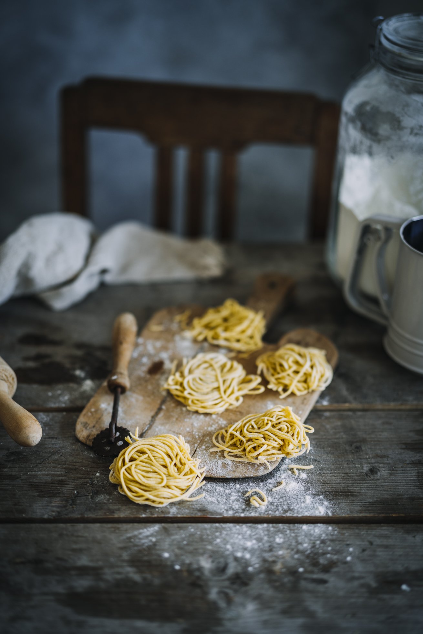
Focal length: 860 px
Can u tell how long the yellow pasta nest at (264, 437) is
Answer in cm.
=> 9.3 centimeters
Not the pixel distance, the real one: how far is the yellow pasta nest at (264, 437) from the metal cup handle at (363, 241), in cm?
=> 25.2 centimeters
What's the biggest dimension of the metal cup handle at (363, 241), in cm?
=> 10.5 centimeters
